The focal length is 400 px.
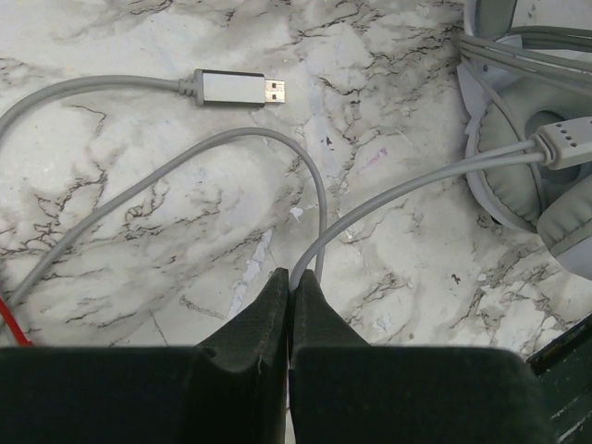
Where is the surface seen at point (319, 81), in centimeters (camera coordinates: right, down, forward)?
(1.4, -8.2, 23.6)

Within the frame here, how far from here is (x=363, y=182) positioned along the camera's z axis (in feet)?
0.819

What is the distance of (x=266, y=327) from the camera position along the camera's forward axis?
0.288ft

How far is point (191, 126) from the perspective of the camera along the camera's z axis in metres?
0.209

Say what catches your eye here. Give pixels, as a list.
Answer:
- thin grey cable (322,199)

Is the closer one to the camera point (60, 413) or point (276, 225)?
point (60, 413)

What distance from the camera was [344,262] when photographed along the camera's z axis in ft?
0.807

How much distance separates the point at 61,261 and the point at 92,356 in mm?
180

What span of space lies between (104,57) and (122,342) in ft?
0.449

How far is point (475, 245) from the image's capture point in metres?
0.289

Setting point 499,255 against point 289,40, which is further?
point 499,255

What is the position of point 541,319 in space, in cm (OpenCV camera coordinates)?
(20.5, 8.1, 32.0)

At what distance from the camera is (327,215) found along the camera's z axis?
0.241m

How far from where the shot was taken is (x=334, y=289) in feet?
0.800

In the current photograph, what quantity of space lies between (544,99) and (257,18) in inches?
7.14

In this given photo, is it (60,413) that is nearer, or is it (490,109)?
(60,413)

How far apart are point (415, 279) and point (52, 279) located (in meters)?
0.210

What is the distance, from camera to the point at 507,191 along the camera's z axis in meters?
0.244
